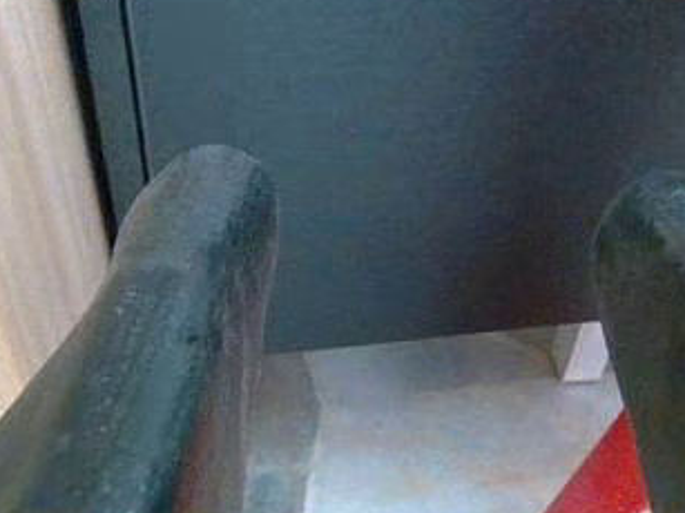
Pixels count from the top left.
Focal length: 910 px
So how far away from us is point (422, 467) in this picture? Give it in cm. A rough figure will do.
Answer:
Its depth is about 77 cm.
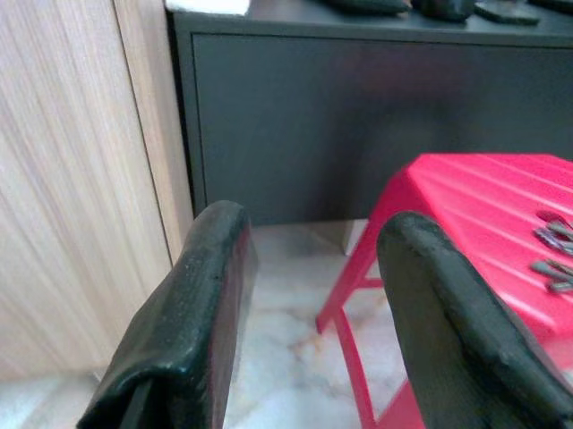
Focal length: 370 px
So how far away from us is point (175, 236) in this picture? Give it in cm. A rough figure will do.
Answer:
Its depth is about 42 cm.
